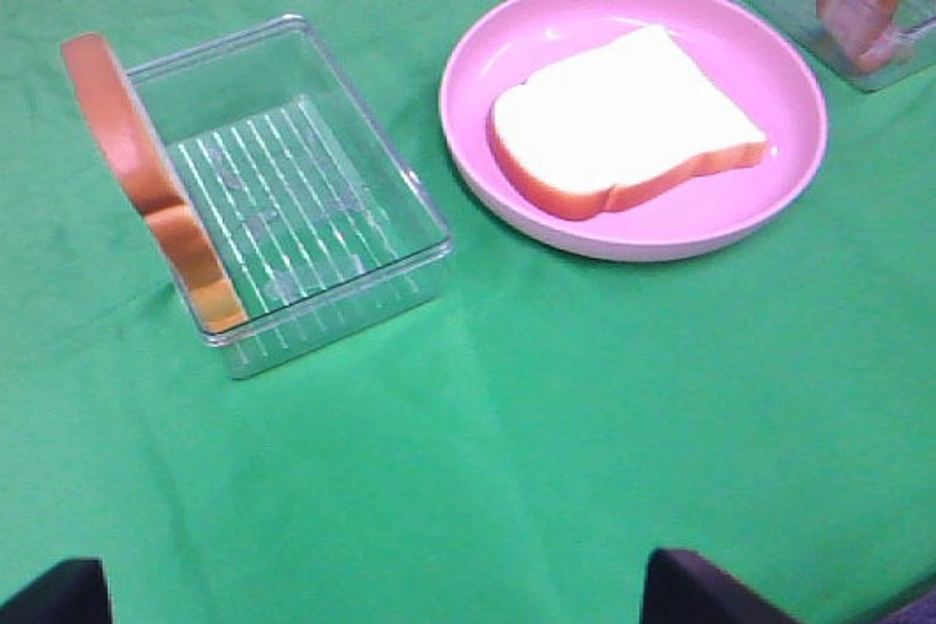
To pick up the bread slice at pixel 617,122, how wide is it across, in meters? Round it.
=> 0.13 meters.
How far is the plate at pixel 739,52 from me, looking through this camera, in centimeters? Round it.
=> 53 centimeters.
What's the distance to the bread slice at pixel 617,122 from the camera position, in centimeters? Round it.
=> 49 centimeters.
